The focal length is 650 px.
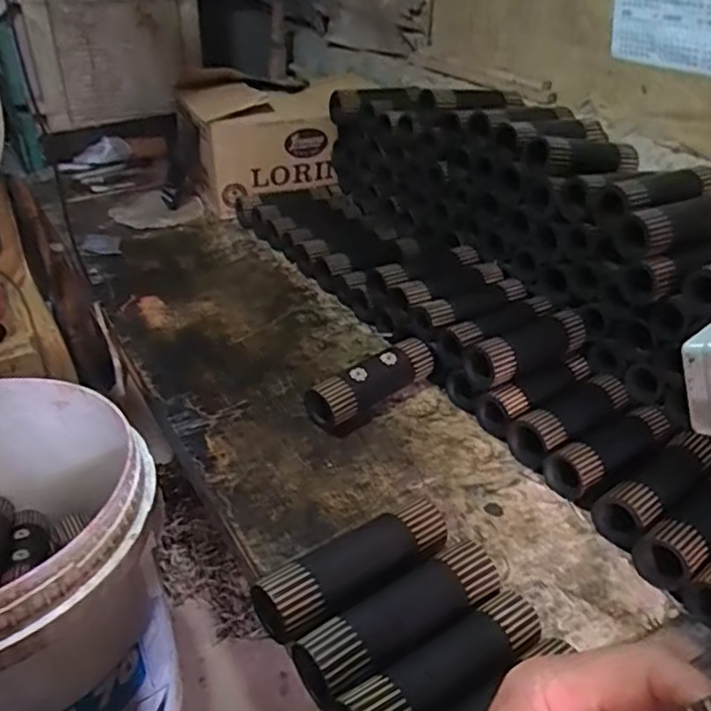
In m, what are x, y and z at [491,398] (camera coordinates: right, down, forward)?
(0.163, 0.053, 0.775)

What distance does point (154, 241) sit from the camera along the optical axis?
1.17 metres

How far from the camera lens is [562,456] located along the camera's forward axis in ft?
2.29

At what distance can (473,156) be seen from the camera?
0.96 meters

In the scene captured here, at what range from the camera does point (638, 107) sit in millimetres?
964

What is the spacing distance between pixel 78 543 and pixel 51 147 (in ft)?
3.61

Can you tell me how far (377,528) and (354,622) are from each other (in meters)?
0.10

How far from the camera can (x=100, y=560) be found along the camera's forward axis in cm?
68.1

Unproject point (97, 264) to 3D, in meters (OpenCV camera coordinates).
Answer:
(-0.423, -0.148, 1.089)

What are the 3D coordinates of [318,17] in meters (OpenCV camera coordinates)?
(-0.084, -0.768, 1.521)

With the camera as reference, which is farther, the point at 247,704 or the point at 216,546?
the point at 216,546

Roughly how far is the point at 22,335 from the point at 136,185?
1.354 feet

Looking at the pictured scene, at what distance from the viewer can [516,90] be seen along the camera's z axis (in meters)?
1.13

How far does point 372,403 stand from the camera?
2.639 feet

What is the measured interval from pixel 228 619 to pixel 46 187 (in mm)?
956

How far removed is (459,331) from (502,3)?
27.63 inches

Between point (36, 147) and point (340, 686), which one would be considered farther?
point (36, 147)

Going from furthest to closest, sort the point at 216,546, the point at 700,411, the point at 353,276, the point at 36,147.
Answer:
the point at 36,147
the point at 216,546
the point at 353,276
the point at 700,411

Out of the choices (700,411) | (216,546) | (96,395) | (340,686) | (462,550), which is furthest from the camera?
(216,546)

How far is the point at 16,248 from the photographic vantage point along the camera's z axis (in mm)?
1274

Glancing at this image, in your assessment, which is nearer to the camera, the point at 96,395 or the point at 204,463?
the point at 204,463

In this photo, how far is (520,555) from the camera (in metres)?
0.63

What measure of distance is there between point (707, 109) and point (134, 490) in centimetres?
87.4
